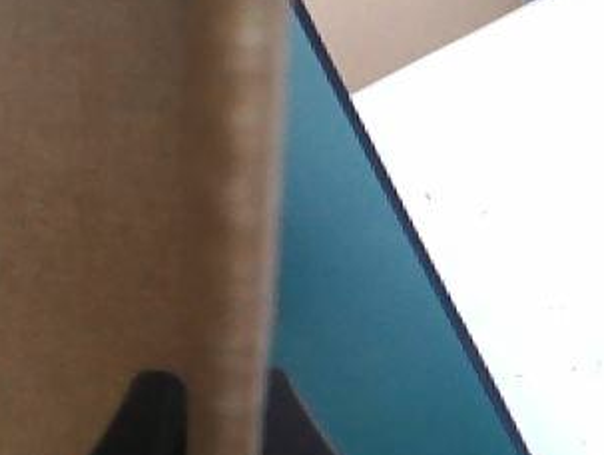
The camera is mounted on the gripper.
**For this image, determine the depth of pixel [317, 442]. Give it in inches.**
4.0

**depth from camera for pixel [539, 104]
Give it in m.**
0.293

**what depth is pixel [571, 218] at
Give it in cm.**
29.8

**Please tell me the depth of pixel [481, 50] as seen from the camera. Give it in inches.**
11.4

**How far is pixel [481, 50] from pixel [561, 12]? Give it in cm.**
2.5

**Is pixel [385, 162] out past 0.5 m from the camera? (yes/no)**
No.

